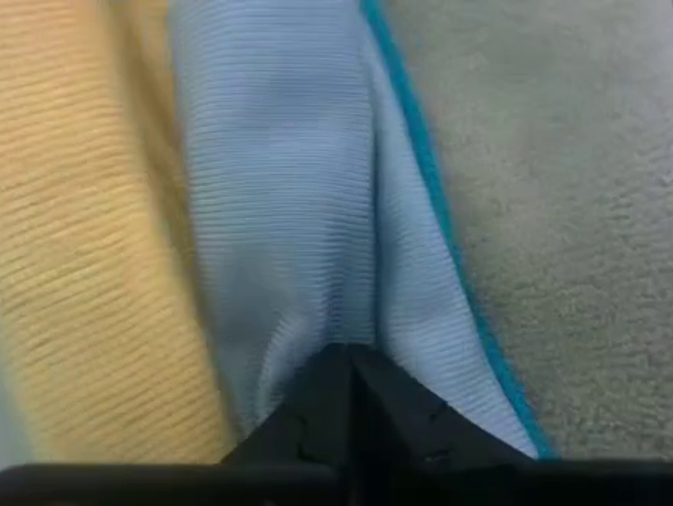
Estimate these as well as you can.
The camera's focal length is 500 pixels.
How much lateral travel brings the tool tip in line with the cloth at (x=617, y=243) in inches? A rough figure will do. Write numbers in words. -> right: two inches
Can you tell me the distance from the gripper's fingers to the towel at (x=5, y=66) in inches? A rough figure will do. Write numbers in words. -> four inches
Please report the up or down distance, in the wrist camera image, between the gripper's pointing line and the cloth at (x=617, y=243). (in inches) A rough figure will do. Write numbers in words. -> up: one inch
